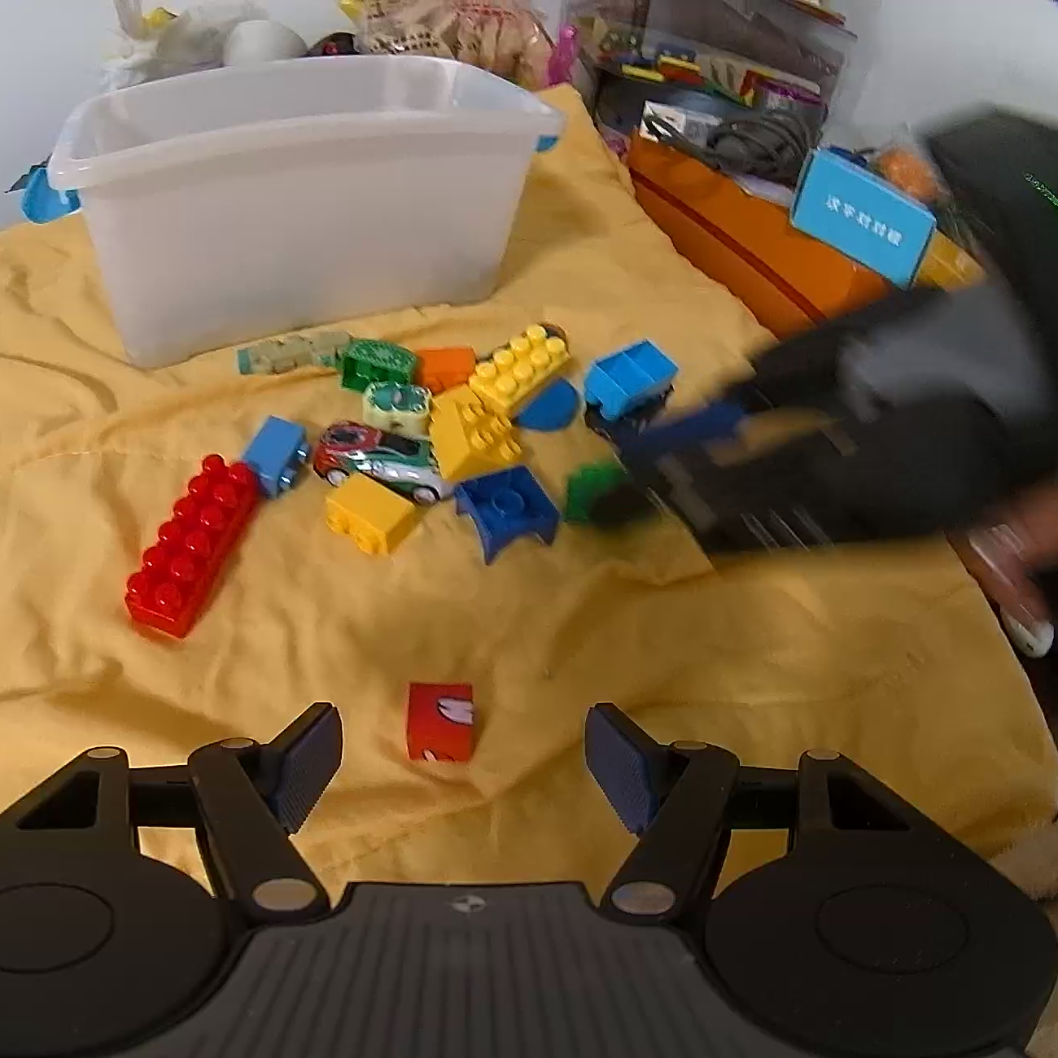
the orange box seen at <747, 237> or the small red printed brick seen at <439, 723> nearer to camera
The small red printed brick

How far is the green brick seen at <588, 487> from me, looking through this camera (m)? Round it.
0.21 m

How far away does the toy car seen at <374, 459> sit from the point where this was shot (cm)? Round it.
24 cm

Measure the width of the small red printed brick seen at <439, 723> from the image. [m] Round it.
0.02 m

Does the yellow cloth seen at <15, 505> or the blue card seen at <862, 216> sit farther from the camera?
The blue card

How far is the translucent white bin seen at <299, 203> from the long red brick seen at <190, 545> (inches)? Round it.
7 in

